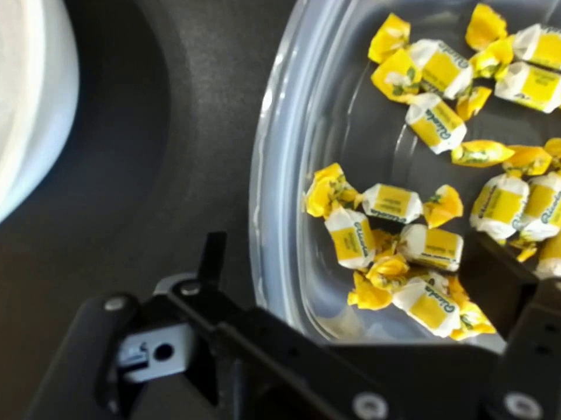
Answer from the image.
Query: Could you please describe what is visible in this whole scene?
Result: A clear plastic container holds a number of small sweets in yellow and white wrappers. Part of a white, rounded object is visible at the upper left, on a dark surface. Black mechanical parts, likely belonging to the gripper, extend across the bottom of the view.
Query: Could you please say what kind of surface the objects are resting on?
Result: They are resting on a dark, nearly black surface.
Query: camera to the surface at <201, 307> distance pls
Result: 4.3 in
Query: How far off is the surface at <3, 323> from the container seen at <275, 175>?
Result: 6.0 in
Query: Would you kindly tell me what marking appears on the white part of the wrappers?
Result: Printed lettering on a yellow patch
Query: Could you work out the distance between the surface at <288, 275> and the surface at <497, 228>?
Result: 3.4 in
Query: Can you see whether the container seen at <275, 175> or the surface at <3, 323> is farther from the camera?
Result: the surface at <3, 323>
